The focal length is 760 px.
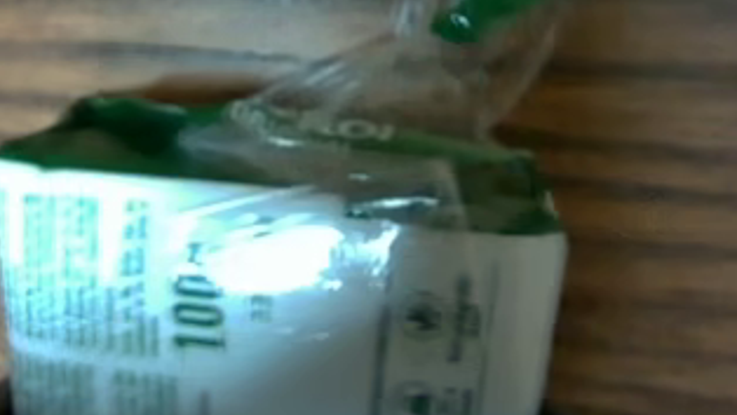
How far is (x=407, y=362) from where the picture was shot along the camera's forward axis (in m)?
0.067

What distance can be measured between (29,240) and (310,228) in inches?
0.98

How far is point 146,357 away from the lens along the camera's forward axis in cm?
6.7

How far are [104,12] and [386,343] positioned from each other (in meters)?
0.055

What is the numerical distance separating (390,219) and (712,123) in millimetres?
46

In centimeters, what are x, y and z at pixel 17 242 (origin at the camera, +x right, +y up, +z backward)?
(-3.1, -0.3, -6.4)

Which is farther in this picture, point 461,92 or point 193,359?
point 461,92

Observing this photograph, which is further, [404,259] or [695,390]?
[695,390]

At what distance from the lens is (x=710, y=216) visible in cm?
9.4

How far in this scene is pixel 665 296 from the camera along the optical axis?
9.8 centimetres

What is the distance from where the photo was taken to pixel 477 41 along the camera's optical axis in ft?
0.288

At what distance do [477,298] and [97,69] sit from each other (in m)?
0.057

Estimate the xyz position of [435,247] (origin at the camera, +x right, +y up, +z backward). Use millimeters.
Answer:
(5, -3, -65)

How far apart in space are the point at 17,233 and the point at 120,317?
1.2 cm

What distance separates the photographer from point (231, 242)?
0.064m

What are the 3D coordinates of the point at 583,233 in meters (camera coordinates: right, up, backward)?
(0.025, -0.003, -0.096)

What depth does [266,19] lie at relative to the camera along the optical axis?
0.090 meters

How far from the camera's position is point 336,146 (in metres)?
0.074

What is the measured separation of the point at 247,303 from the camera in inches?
2.59

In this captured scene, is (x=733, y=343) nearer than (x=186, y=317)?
No

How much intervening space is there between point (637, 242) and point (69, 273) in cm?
6.5
